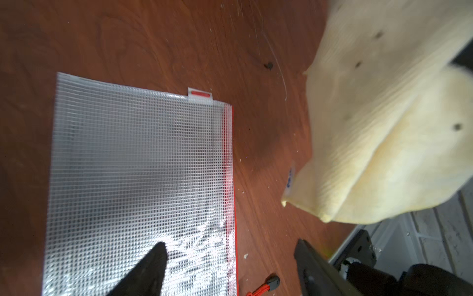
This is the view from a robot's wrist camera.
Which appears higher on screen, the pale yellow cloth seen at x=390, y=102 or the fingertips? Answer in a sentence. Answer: In the photo, the pale yellow cloth seen at x=390, y=102 appears higher than the fingertips.
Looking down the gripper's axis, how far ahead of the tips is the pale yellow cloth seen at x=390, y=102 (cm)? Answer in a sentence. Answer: The approach-axis offset between the TCP and the pale yellow cloth is 2.4 centimeters.
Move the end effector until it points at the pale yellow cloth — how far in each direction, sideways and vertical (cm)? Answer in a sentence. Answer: For a straight-on approach to the pale yellow cloth, shift the end effector 8.0 centimeters to the right and 7.0 centimeters up.
